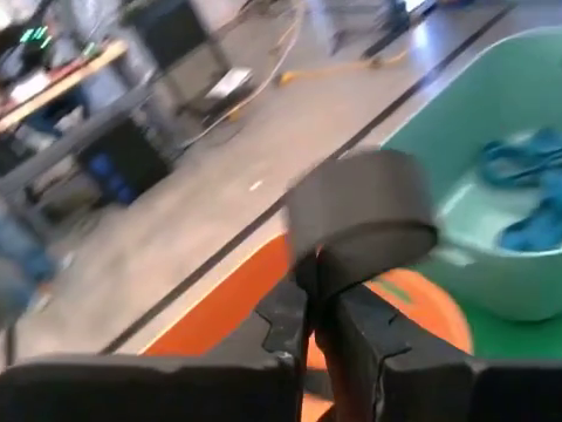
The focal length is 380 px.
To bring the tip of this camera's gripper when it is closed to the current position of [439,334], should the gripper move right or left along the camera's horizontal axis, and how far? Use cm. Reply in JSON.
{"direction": "right", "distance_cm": 8.7}

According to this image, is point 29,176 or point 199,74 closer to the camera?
point 29,176

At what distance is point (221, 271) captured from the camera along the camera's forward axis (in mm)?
1922

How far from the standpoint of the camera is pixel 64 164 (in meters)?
3.025

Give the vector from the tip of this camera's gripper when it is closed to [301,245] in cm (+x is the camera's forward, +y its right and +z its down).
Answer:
(-2.6, -0.6, -1.3)

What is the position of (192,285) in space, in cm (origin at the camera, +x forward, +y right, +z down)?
(193.6, -45.3, 38.0)

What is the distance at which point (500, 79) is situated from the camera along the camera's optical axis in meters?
0.417

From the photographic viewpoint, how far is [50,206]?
3.056m

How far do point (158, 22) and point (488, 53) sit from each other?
3.252 metres

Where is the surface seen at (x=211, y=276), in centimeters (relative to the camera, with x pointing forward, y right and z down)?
(192.7, -35.5, 33.1)

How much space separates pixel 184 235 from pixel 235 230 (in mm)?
382

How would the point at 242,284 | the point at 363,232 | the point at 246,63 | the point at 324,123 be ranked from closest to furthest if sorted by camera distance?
the point at 363,232, the point at 242,284, the point at 324,123, the point at 246,63

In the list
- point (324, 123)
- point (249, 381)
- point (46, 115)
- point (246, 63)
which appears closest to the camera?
point (249, 381)

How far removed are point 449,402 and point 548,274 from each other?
25.8cm

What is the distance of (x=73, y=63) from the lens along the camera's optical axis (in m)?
2.671

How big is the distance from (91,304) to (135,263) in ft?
1.076

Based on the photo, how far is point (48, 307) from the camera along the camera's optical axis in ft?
7.680

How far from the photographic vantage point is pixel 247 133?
291.9cm

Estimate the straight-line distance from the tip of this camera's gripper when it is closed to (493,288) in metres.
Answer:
0.228

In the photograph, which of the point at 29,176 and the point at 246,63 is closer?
the point at 29,176

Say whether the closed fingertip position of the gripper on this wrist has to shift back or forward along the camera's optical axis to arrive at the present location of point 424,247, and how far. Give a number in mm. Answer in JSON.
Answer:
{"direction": "back", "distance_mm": 25}

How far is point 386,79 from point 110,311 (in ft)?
7.454

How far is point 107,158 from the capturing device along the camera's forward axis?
2.694 meters

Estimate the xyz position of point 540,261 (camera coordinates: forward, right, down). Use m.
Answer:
(0.231, 0.159, 0.031)

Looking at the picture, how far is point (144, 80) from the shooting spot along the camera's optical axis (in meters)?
3.186

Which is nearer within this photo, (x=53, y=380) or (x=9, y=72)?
(x=53, y=380)

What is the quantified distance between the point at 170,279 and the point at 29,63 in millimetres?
2098
